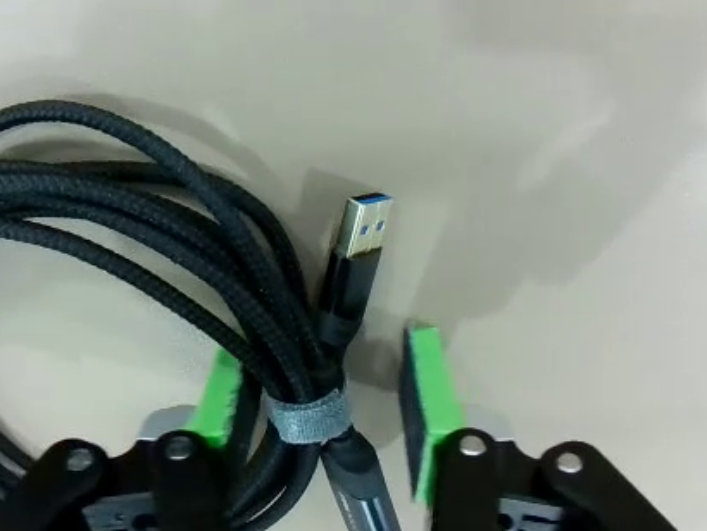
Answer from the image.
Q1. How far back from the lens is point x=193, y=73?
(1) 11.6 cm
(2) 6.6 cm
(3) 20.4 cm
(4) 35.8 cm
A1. 1

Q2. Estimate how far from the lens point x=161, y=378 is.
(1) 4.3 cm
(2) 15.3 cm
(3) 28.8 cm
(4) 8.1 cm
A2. 2

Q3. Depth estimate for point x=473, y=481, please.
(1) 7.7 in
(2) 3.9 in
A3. 2

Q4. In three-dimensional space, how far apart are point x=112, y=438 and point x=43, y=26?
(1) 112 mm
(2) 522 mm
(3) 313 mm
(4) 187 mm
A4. 1

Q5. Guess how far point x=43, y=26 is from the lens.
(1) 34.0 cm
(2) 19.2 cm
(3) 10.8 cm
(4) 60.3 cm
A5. 3

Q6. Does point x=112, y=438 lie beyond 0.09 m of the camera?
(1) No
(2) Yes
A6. 2

